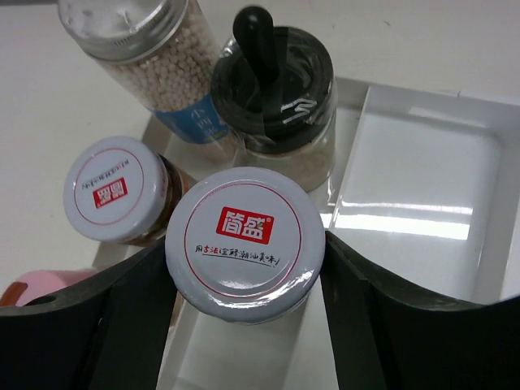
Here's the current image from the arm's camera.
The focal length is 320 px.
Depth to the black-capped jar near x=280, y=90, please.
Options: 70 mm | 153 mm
153 mm
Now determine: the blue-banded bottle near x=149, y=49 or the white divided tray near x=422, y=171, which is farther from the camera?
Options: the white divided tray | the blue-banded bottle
the white divided tray
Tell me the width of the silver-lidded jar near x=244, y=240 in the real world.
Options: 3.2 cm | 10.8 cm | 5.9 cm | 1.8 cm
5.9 cm
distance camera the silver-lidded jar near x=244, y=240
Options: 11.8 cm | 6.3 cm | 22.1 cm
11.8 cm
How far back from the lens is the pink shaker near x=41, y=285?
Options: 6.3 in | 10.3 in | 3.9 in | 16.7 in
6.3 in
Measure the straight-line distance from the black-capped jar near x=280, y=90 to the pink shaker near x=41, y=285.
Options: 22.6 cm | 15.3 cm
15.3 cm
